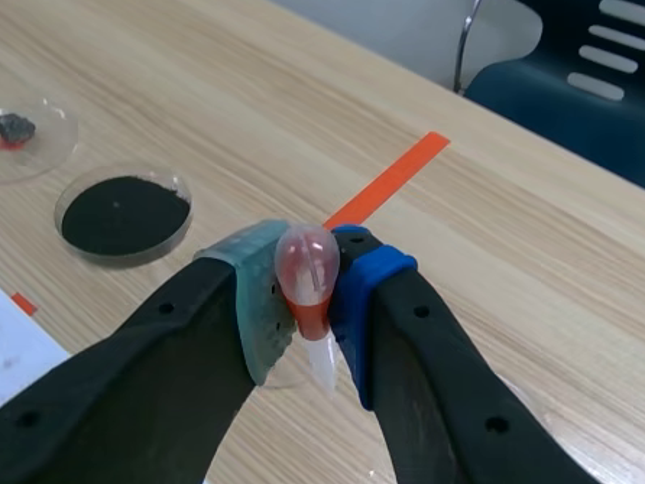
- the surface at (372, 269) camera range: 0.097 meters
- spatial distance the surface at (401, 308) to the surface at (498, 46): 1.139 meters
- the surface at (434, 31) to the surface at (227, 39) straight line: 0.679 meters
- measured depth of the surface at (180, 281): 0.096 meters
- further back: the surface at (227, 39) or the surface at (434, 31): the surface at (434, 31)
